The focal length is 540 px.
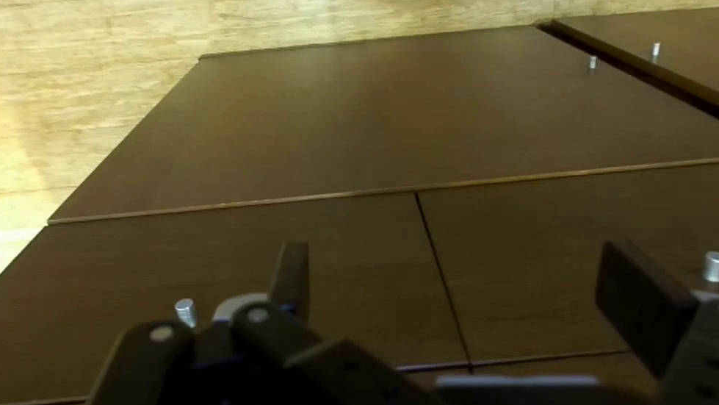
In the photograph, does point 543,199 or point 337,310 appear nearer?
point 337,310

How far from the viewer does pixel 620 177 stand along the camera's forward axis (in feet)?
1.632

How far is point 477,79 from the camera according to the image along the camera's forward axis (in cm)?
81.6

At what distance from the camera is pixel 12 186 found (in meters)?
1.264

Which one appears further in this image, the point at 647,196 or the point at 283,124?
the point at 283,124

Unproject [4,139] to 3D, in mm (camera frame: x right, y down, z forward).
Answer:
(-805, -143, 1209)

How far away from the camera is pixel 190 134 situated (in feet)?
2.257

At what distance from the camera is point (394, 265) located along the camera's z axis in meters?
0.396

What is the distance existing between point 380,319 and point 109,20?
3.385 feet

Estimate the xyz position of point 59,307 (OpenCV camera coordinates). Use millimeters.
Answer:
(-215, 75, 383)

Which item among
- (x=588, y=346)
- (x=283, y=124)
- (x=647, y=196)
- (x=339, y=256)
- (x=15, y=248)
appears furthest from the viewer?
(x=15, y=248)

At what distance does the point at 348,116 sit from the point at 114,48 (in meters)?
0.694

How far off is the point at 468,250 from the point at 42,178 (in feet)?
3.909

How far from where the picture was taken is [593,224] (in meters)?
0.428

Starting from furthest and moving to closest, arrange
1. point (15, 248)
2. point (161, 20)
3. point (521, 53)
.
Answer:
point (15, 248) → point (161, 20) → point (521, 53)

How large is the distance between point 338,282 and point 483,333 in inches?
4.26

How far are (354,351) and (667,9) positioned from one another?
1335 millimetres

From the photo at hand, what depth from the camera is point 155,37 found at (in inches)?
44.44

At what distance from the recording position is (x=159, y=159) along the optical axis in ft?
2.040

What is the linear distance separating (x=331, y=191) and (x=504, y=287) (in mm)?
203

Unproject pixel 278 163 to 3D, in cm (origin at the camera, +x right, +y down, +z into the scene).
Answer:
(-8.8, -4.2, 58.2)

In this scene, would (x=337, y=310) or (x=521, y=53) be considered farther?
(x=521, y=53)

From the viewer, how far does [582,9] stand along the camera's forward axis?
1.159m
